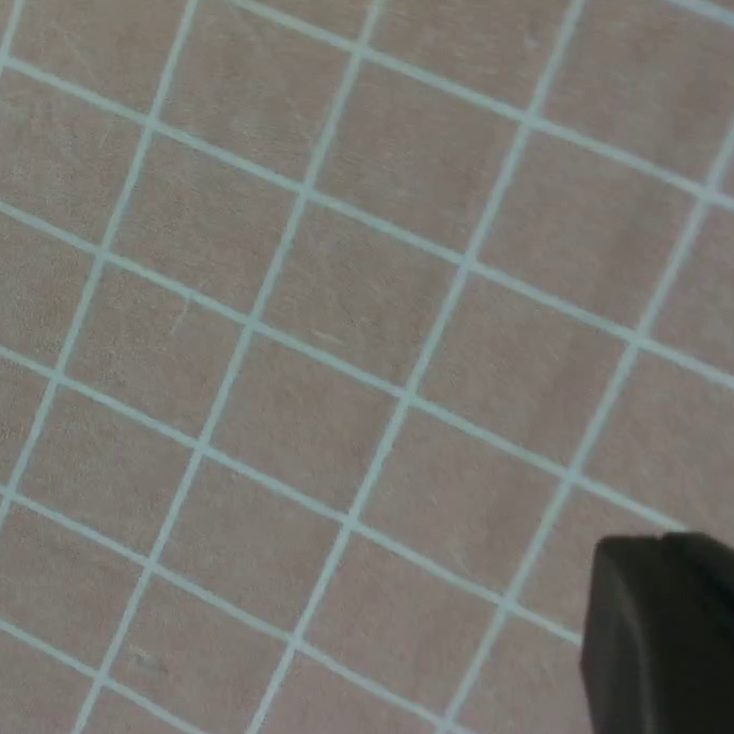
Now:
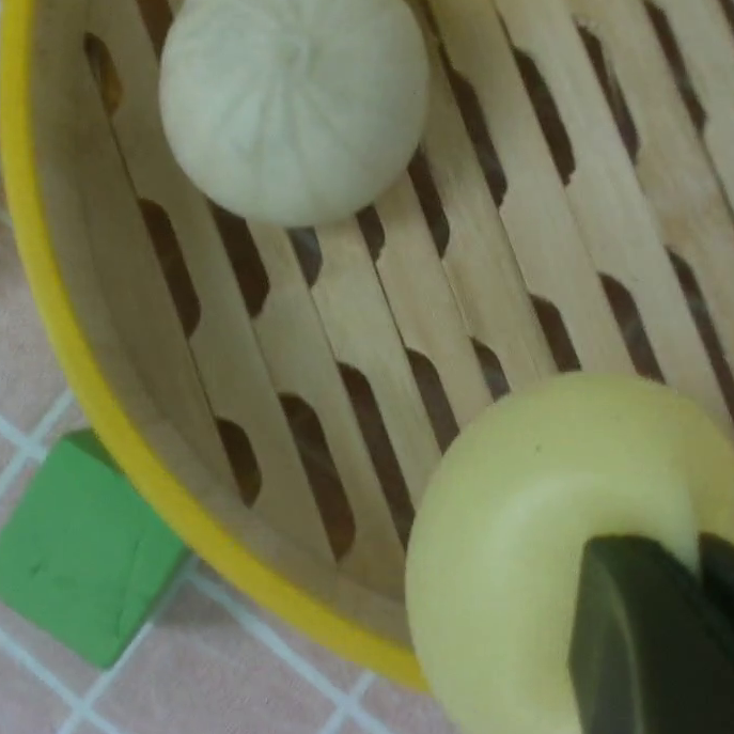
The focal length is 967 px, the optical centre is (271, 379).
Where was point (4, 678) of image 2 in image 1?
out of view
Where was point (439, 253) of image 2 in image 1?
out of view
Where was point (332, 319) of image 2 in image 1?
out of view
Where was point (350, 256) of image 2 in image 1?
out of view
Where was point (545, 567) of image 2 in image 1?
out of view
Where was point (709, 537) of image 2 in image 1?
on the gripper
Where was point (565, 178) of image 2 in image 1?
out of view
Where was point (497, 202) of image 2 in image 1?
out of view
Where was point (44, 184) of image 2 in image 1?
out of view
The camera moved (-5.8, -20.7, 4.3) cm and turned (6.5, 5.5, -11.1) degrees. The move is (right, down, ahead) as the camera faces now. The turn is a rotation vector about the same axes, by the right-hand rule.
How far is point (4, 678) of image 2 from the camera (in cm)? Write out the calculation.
In image 1: out of view, so can't triangulate
Depth by eye ≈ 25.5 cm
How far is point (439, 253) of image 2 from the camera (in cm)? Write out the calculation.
In image 1: out of view, so can't triangulate
Depth by eye ≈ 20.9 cm
